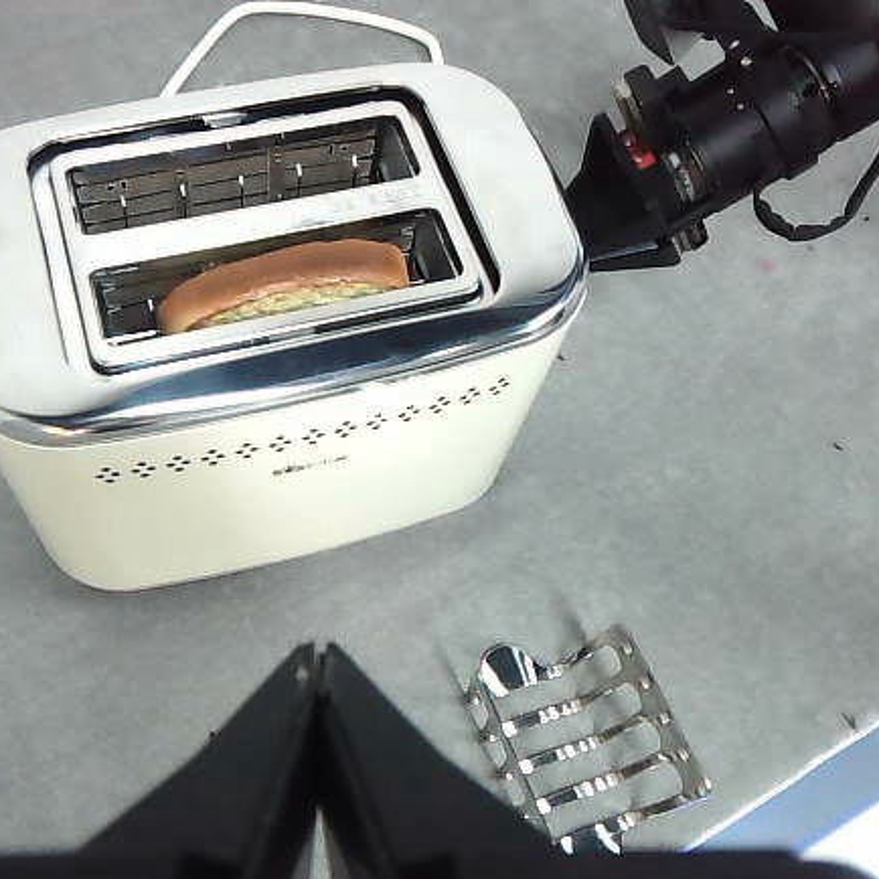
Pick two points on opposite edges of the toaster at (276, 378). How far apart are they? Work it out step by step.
Actual size ≈ 21.2 cm
Opposite edges: (219, 88), (311, 551)
Size in the image = √((311 − 219)² + (551 − 88)²) = 472 px
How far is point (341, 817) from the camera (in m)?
0.101
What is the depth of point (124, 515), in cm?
37.6
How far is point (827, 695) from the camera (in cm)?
46.8
